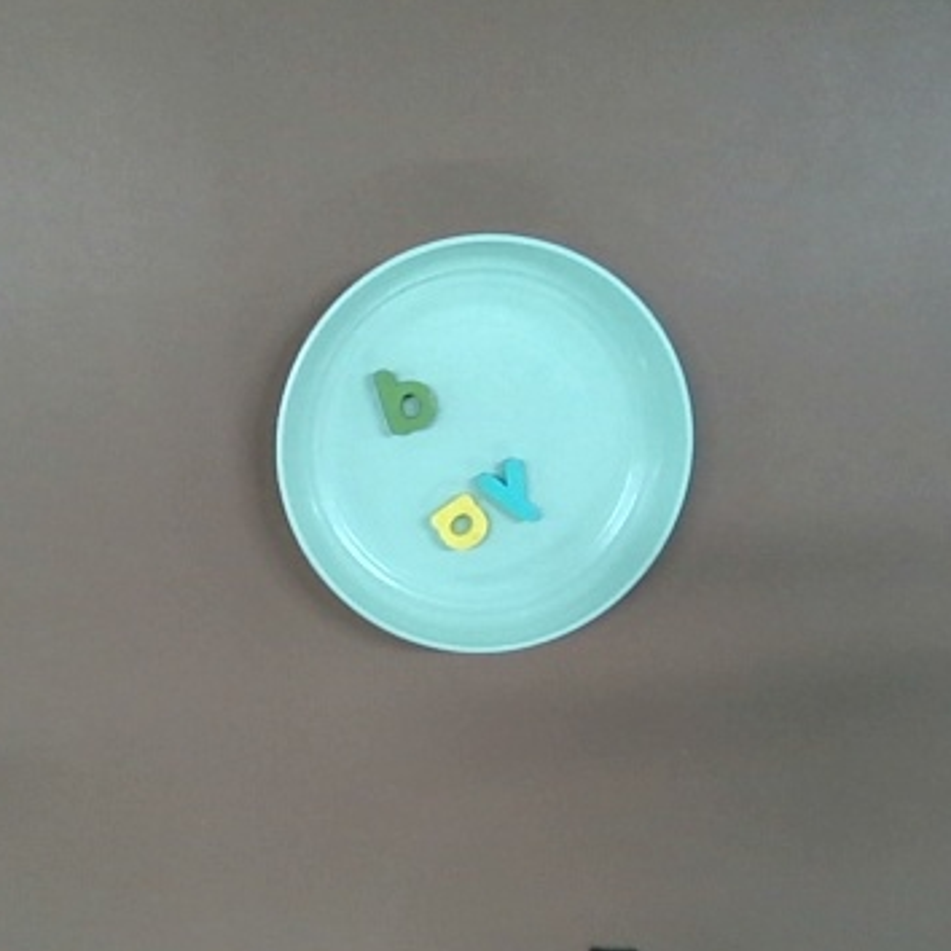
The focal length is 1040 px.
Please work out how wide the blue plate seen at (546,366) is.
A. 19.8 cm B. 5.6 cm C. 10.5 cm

A

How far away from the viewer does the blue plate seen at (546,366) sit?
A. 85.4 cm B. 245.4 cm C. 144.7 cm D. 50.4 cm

D

